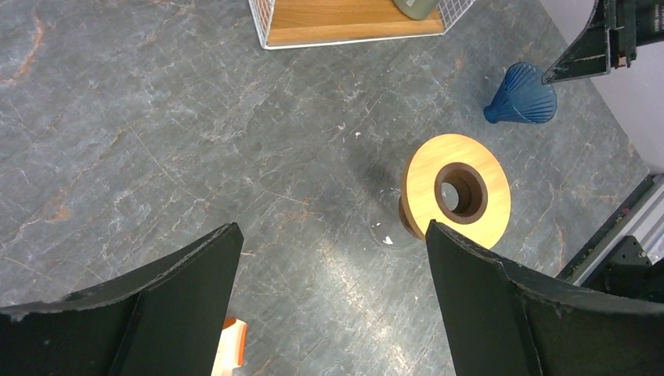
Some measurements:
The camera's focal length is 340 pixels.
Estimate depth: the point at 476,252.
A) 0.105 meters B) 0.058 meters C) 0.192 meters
A)
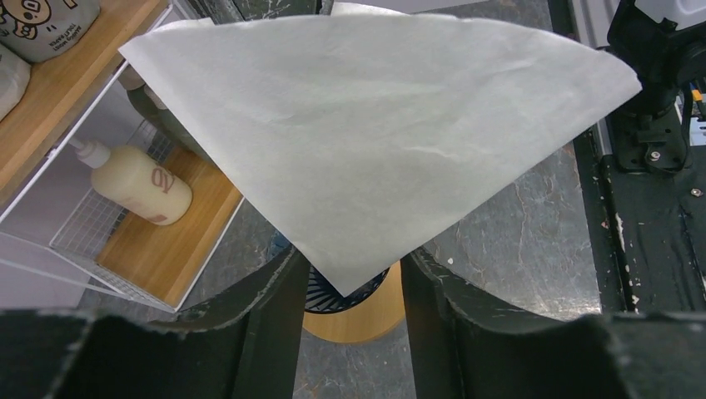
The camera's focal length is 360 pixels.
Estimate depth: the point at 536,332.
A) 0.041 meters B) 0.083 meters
A)
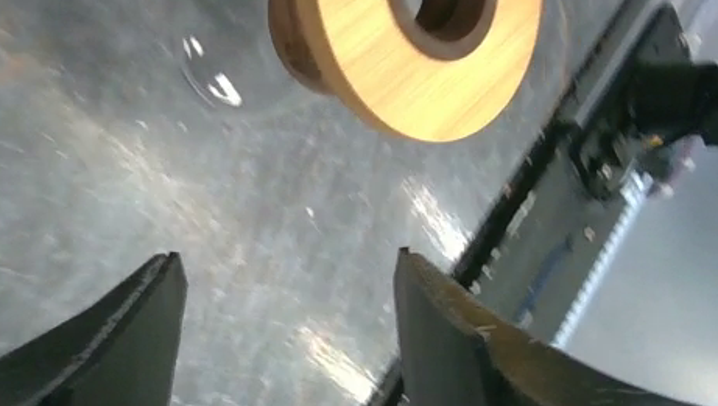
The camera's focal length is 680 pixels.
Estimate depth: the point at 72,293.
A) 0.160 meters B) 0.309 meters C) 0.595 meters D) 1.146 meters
B)
